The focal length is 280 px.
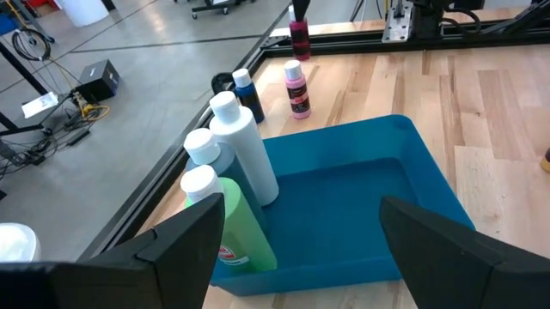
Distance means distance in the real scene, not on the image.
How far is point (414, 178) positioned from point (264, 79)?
409 millimetres

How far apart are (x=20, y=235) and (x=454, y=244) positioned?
11.13 inches

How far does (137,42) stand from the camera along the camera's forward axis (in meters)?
4.006

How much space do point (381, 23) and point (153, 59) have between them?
337.6cm

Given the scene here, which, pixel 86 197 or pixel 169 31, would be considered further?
pixel 169 31

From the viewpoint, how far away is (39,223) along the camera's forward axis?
181.9 centimetres

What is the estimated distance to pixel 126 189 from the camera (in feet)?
6.113

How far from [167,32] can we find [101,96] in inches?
63.85

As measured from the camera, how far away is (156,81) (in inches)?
115.73

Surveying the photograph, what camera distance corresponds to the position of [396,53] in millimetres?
583

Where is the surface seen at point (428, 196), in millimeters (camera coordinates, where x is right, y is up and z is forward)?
(169, -44, 309)

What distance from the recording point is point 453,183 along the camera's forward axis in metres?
0.341

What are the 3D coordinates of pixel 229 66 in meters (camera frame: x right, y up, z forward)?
(-0.489, 0.914, 2.806)

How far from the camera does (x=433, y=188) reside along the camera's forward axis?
0.294 meters

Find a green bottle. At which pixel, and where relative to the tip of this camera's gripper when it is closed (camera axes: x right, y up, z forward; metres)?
(236,227), offset (-0.043, -0.039, 0.118)

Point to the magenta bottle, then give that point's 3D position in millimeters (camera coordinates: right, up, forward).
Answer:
[299, 34], at (41, 227, 516)

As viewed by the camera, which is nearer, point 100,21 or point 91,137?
point 91,137

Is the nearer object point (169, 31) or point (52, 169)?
point (52, 169)

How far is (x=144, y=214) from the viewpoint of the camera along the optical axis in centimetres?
41.4
